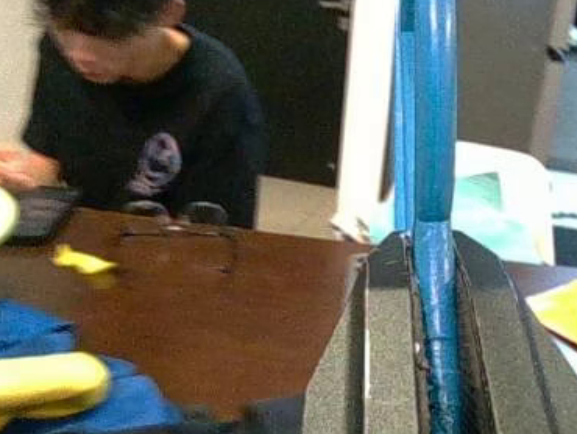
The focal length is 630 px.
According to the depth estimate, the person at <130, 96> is 92.0cm from the camera.
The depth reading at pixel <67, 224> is 79.6cm.
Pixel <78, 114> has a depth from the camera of 95.0cm.
